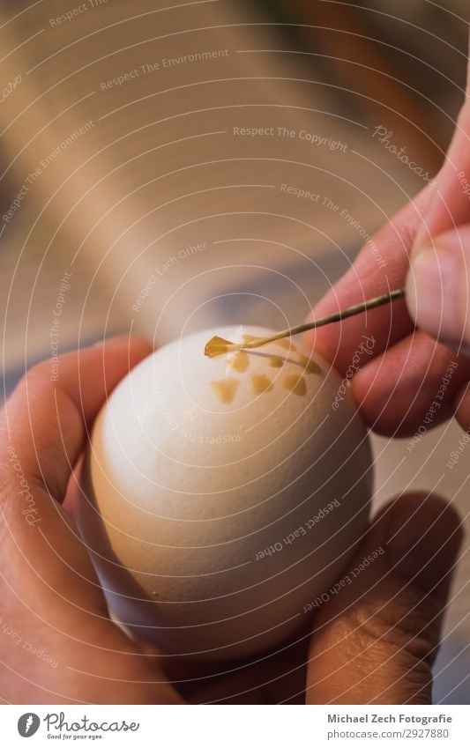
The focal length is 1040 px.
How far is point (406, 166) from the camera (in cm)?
19.8
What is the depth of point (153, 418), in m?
0.16
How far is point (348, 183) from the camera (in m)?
0.20
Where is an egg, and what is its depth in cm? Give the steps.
Pixel: (225, 493)
Endpoints: (175, 652), (270, 332)
Apparent span = √((270 - 175)² + (652 - 332)²) = 334 px
Real span ≈ 5.0 cm
Depth = focal length · real span / apparent span = 1040 · 5.0 / 334 = 15.6 cm
